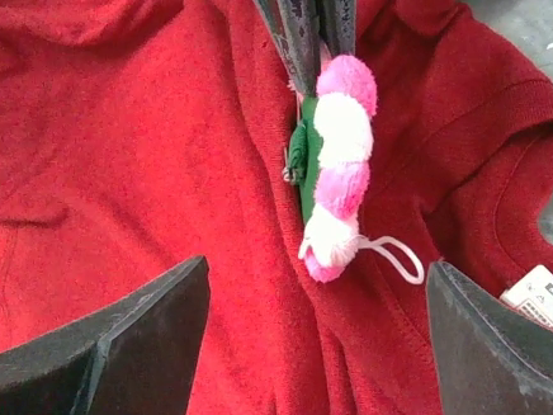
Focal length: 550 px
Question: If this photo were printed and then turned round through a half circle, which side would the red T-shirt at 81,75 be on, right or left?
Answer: Right.

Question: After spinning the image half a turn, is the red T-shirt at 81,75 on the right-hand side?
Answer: Yes.

